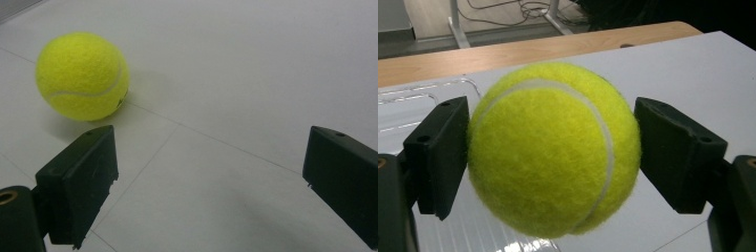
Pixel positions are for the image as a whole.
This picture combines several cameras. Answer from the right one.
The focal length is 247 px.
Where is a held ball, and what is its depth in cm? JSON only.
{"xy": [553, 148], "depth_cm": 7.9}
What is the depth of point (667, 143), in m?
0.088
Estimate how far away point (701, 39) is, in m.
0.534
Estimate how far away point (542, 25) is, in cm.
196.4
